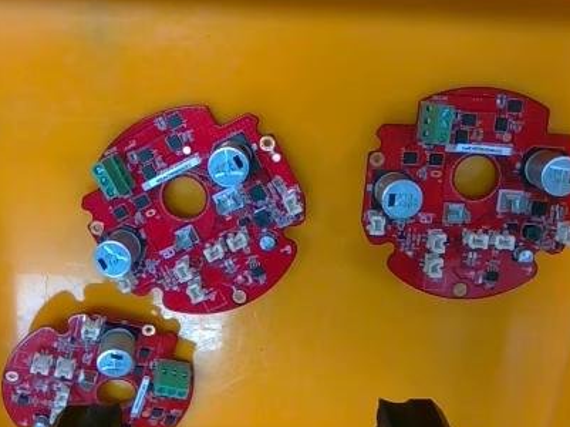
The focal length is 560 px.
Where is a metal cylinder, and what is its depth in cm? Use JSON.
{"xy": [557, 174], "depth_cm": 21.5}
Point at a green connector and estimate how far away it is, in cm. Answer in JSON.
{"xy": [175, 379], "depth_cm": 26.8}
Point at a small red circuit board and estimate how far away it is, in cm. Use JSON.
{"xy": [43, 373], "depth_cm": 26.2}
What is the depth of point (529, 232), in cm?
23.4
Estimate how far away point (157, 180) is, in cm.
23.7
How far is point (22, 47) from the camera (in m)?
0.226
